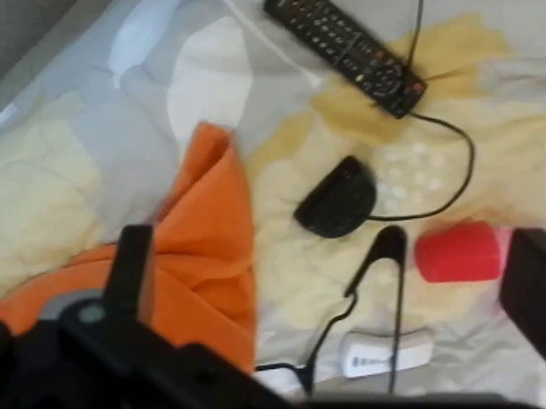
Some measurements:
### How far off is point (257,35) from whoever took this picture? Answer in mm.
~689 millimeters

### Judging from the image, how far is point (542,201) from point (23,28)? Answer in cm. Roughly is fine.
~99 centimeters

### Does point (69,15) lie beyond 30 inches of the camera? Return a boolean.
true

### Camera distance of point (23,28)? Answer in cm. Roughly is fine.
~126 centimeters

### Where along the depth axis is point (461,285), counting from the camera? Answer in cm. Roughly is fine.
~91 centimeters

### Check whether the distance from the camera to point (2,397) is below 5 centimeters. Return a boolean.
false

